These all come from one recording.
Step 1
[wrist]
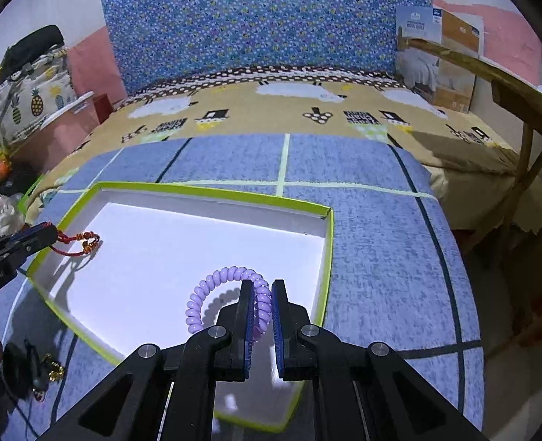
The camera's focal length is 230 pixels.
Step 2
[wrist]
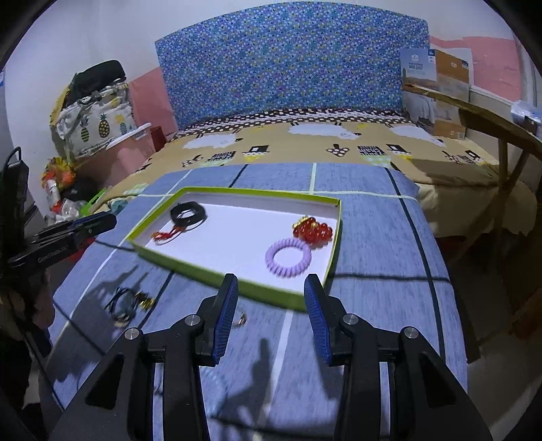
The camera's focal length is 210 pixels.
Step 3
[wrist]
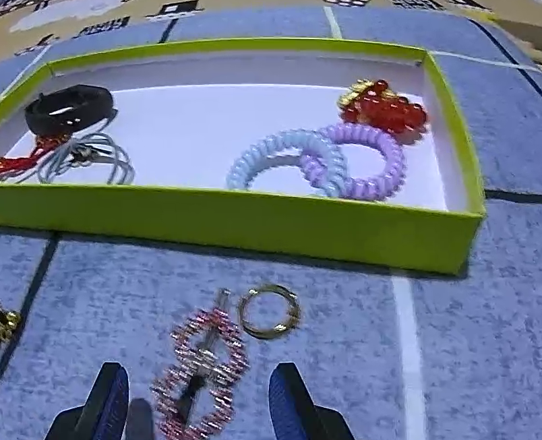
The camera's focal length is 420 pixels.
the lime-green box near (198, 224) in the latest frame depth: 159 millimetres
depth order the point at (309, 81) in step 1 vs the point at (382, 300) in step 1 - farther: The point at (309, 81) in step 1
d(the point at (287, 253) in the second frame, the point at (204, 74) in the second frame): 1476 millimetres
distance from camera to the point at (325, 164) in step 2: 416 millimetres
